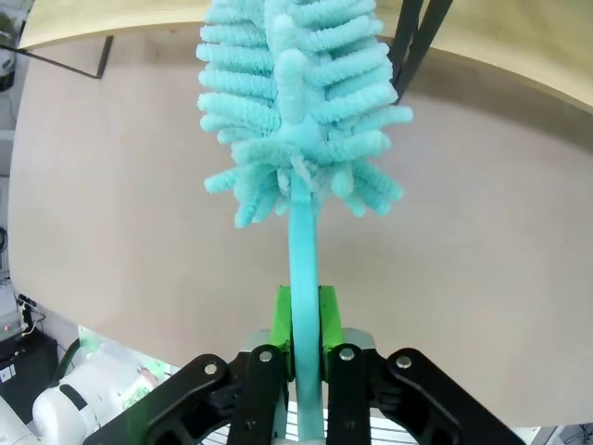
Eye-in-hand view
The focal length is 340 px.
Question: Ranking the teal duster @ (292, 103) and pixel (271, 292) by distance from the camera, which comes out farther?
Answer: It's pixel (271, 292).

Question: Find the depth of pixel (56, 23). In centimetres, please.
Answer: I'd estimate 23.3 cm.

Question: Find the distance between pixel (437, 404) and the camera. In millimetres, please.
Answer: Looks like 78 mm.

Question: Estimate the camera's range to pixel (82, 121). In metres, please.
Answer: About 0.416 m from the camera.

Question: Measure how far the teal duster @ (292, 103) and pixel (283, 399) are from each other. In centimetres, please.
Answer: 8.9 cm

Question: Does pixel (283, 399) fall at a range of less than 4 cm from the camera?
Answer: no

